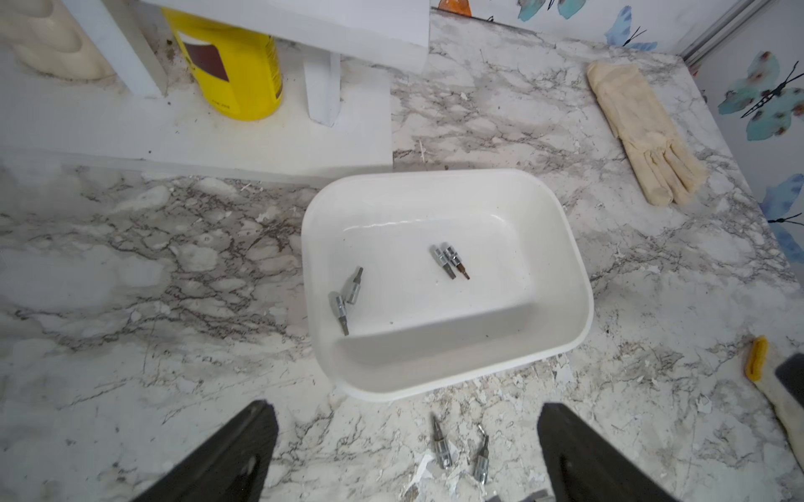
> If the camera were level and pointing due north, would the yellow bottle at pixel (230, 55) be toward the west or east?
west
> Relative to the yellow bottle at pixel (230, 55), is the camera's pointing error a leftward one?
no
